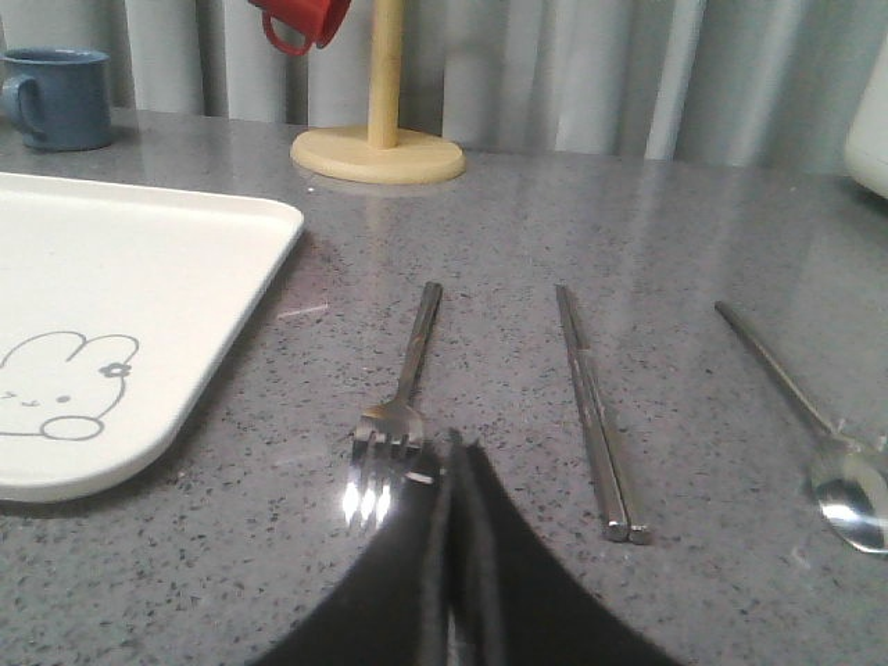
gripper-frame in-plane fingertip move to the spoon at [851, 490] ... Right by 6 inches, down by 3 inches
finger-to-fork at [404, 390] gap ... 6 inches
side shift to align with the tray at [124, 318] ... Left by 6 inches
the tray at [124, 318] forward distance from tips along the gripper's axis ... 8 inches
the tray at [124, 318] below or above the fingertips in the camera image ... Above
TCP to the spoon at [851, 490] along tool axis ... 4 inches
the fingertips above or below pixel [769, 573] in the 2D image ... Above
